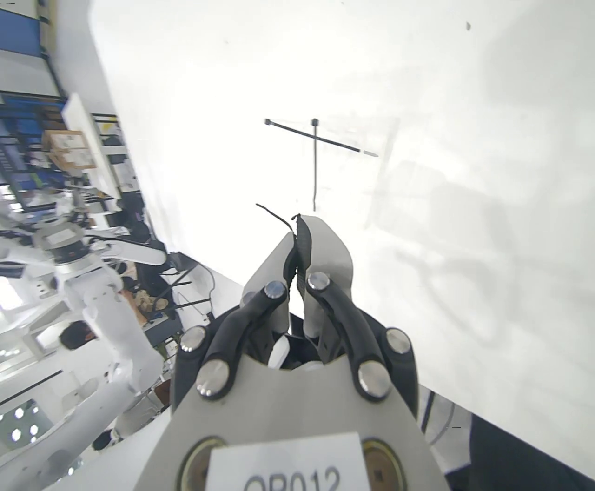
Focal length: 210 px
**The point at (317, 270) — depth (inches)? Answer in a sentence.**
The camera is separated from the point at (317, 270) by 3.8 inches.

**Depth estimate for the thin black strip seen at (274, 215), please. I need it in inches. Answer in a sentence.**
Relative to the camera, the thin black strip seen at (274, 215) sits at a depth of 11.3 inches.

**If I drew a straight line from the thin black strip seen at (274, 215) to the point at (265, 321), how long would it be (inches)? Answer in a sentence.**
The thin black strip seen at (274, 215) and the point at (265, 321) sit about 8.6 inches from each other.

